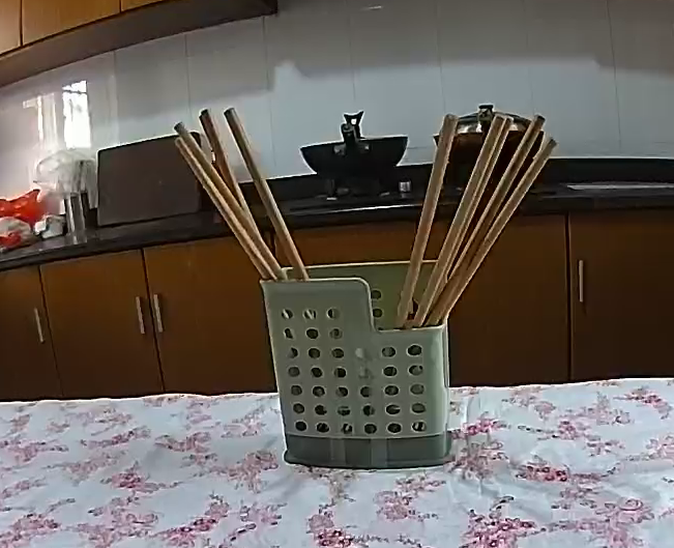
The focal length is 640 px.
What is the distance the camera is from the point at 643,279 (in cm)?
154.1

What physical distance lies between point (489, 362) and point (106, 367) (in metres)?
1.123

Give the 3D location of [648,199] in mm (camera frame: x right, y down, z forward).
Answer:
(790, -218, 1505)

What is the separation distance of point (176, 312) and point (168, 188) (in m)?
0.663

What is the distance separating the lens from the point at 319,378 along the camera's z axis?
0.465 metres

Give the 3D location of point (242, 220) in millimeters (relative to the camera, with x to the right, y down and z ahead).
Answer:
(-66, -39, 447)

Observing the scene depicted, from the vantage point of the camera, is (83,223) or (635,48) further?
(83,223)

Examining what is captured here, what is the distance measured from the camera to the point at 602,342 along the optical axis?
1.589m

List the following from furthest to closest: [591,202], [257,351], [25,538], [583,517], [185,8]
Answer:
[185,8] > [257,351] > [591,202] > [25,538] > [583,517]

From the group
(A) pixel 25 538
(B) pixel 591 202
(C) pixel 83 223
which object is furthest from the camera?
(C) pixel 83 223

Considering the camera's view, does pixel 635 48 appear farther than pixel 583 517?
Yes

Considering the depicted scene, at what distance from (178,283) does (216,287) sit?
0.377ft

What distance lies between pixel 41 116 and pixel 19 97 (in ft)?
0.528

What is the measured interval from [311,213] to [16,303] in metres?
1.003

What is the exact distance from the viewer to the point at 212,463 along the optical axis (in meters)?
0.500

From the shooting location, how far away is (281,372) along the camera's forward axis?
0.477m

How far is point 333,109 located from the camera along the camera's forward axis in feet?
7.186

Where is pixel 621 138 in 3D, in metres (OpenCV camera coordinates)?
(0.959, -0.500, 2.022)

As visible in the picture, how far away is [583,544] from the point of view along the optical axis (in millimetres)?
326

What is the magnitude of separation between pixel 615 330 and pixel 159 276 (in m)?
1.255

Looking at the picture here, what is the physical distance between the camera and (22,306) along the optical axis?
1.861 metres

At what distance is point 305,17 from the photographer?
2.164 m
